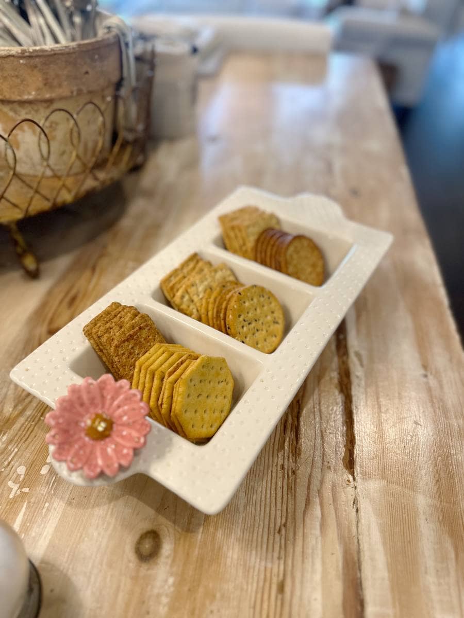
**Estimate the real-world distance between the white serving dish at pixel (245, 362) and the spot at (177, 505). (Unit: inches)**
4.1 inches

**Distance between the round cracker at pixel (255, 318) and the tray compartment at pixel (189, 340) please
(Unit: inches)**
2.0 inches

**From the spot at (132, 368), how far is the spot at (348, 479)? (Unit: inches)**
6.5 inches

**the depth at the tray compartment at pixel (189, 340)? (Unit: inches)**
15.7 inches

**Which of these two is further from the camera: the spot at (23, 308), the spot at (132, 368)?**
the spot at (23, 308)

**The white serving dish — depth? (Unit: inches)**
14.9 inches

